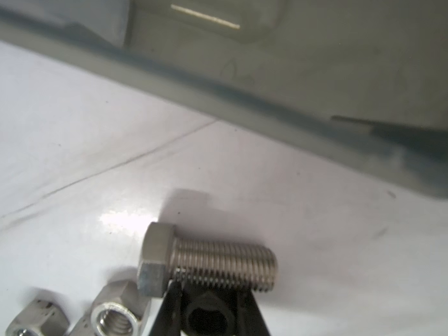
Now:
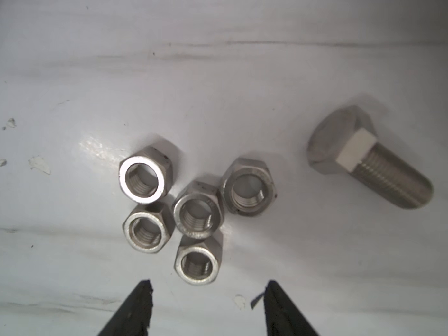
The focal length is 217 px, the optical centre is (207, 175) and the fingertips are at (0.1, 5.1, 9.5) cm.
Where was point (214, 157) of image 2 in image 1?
[87, 289]
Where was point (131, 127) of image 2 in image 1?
[12, 289]
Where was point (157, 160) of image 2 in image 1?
[33, 320]
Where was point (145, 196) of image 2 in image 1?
out of view
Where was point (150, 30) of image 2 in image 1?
out of view
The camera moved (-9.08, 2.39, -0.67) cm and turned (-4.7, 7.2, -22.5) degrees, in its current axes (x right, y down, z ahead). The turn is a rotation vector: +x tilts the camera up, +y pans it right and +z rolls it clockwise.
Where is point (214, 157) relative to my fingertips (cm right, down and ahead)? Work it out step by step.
Same point in image 1: (87, 289)
Lens distortion: small
Corrected for the turn = (87, 289) rotated by (4.7, -7.2, 22.5) degrees = (19, 215)
Disparity in x = 19 - 214 = -195 px
Pixels from centre = 19 - 207 = -188 px
Depth = (focal length · move right - pixels from centre · move ahead) / disparity = (217 · (-9.08) - (-188) · (-0.67)) / (-195) = (-1970.36 - 125.96) / (-195) = -2096.32 / (-195) = 10.8 cm
Right of the camera = (x - centre x) · depth / focal length = (214 - 207) · 10.8 / 217 = 0.3 cm
Down from the camera = (y - centre y) · depth / focal length = (157 - 175) · 10.8 / 217 = -0.9 cm
From the fingertips = (right, down, depth) - fingertips = (0.3, -0.9, 10.8) - (0.1, 5.1, 9.5) = (0.2, -6.0, 1.3) cm
Between the fingers? no
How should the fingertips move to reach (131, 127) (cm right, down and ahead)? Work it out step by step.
Same point in image 1: (12, 289)
Lens distortion: small
Corrected for the turn = (12, 289) rotated by (4.7, -7.2, 22.5) degrees = (-68, 185)
Disparity in x = -68 - 131 = -199 px
Pixels from centre = -68 - 207 = -275 px
Depth = (focal length · move right - pixels from centre · move ahead) / disparity = (217 · (-9.08) - (-275) · (-0.67)) / (-199) = (-1970.36 - 184.25) / (-199) = -2154.61 / (-199) = 10.8 cm
Right of the camera ≈ -3.8 cm
Down from the camera ≈ -2.2 cm
From the fingertips = (right, down, depth) - fingertips = (-3.8, -2.2, 10.8) - (0.1, 5.1, 9.5) = (-3.9, -7.3, 1.3) cm
Between the fingers? no
